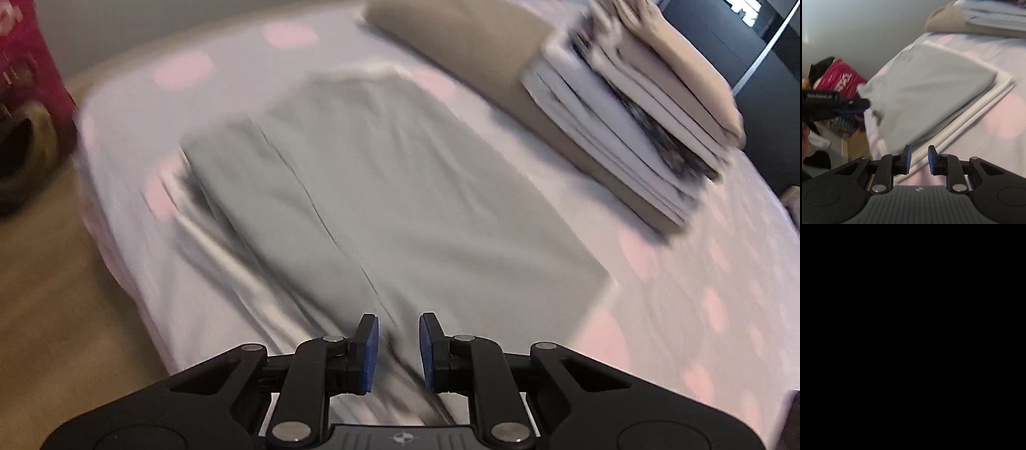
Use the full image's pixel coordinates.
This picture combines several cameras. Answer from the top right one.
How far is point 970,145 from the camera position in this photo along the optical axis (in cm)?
17.7

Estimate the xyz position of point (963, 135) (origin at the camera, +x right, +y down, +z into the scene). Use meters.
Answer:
(0.073, 0.034, 0.190)

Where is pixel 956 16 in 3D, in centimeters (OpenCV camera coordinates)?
(11.6, -27.2, 30.7)

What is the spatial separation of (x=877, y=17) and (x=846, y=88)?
691 millimetres

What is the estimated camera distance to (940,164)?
0.091 metres

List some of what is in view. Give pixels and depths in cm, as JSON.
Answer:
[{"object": "pink bag", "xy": [839, 78], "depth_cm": 93.8}]

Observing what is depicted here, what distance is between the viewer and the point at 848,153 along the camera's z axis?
128.2 centimetres

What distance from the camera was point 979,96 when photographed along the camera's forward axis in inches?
7.39

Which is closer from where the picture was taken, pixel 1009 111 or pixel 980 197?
pixel 980 197

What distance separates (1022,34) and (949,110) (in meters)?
0.223

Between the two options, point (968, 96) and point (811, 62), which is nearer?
point (968, 96)

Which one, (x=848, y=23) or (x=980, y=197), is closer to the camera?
(x=980, y=197)

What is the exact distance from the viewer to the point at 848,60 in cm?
112.5

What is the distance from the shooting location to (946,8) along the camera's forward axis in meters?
0.371

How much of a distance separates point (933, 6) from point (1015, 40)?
1.253m

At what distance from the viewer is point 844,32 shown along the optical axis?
0.958 metres

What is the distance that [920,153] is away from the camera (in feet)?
0.663

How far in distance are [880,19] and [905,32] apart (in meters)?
0.281
